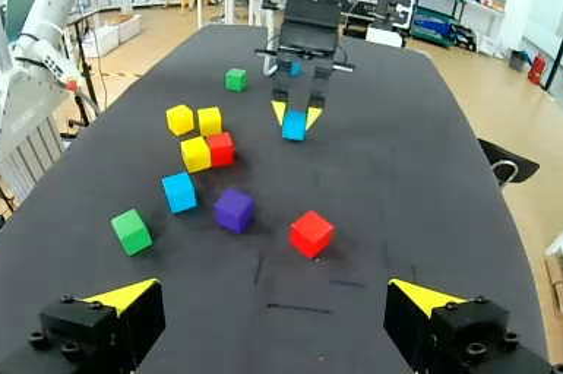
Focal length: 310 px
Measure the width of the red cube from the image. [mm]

42

